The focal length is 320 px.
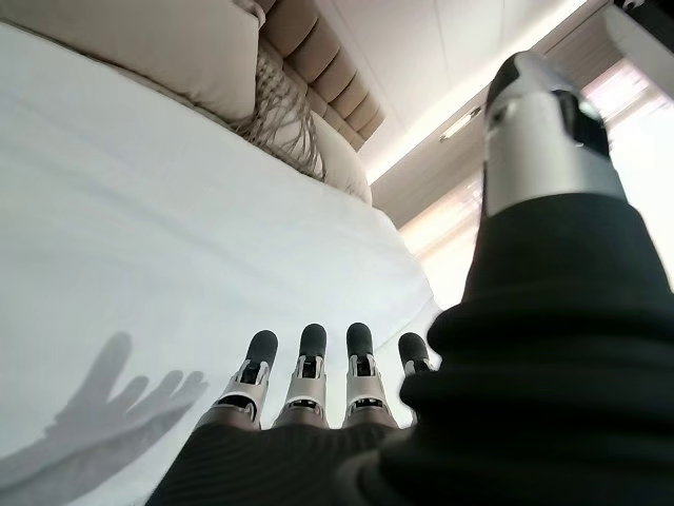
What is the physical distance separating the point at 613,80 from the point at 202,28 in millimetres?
3254

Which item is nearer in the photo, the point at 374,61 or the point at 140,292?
the point at 140,292

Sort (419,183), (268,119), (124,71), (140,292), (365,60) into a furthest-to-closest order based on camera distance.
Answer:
(419,183) → (365,60) → (268,119) → (124,71) → (140,292)

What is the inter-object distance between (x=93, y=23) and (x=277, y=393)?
2.198ft

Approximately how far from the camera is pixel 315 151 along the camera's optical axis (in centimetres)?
112.4

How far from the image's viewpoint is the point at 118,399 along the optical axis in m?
0.222

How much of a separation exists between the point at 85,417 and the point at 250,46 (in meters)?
0.967

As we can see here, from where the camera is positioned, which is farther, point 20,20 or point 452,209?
point 452,209

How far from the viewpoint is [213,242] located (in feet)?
1.195

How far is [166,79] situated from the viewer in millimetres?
687

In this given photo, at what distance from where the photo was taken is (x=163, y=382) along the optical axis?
0.806 ft

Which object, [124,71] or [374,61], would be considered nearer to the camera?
[124,71]

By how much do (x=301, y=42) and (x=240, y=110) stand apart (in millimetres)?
494

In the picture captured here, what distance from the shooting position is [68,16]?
1.687 ft

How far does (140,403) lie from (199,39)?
0.783 meters

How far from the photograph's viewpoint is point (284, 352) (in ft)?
1.140

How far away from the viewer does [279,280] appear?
0.412 m

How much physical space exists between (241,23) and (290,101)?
0.739ft

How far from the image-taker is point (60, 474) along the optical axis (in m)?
0.183

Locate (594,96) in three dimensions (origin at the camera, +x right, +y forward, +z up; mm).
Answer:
(2153, 2621, 1305)

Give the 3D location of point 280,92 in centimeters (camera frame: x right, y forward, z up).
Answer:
(-14.4, 98.2, 50.1)

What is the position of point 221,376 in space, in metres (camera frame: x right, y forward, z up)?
(-0.091, 0.278, -0.102)

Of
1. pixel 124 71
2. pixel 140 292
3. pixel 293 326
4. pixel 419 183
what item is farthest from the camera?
pixel 419 183
